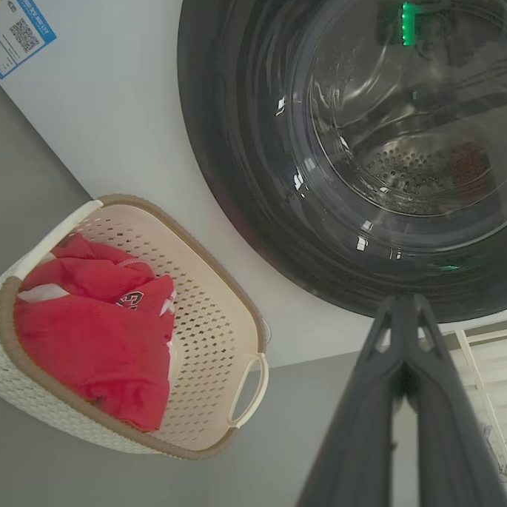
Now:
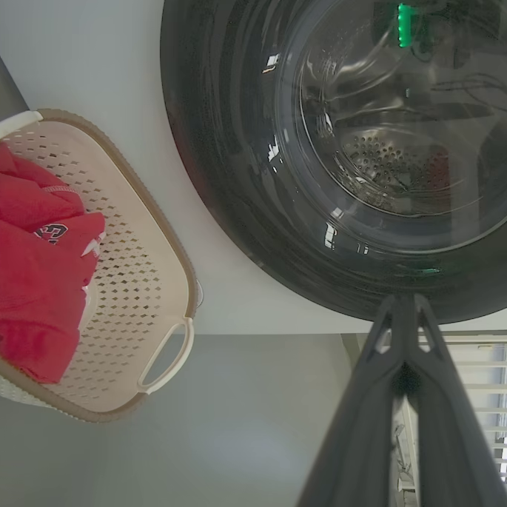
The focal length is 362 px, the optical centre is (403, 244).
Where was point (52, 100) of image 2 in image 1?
[109, 186]
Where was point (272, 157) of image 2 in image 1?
[298, 185]
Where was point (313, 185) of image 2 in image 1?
[345, 206]
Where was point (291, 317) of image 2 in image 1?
[355, 335]
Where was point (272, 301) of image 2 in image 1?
[334, 323]
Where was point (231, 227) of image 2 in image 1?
[280, 262]
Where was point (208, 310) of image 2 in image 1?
[277, 344]
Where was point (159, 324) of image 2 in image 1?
[237, 363]
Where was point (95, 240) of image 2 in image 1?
[169, 299]
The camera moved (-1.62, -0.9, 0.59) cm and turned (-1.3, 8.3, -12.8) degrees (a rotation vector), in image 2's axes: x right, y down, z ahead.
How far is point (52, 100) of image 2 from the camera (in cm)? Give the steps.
In image 1: (109, 186)
Lens distortion: too large to triangulate
Depth by eye ~ 39.2 cm
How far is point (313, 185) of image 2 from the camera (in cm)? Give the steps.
In image 1: (345, 206)
Lens distortion: small
With the camera's turn undone = (345, 206) rotated by (1.3, -8.3, 12.8) degrees = (301, 178)
Disparity in x = 301 - 313 = -12 px
Pixels from centre = 301 - 403 = -102 px
Depth = (focal length * move right - pixels from centre * move ahead) / disparity = (362 * (-1.62) - (-102) * 0.59) / (-12) = (-586.44 - (-60.18)) / (-12) = -526.26 / (-12) = 43.9 cm
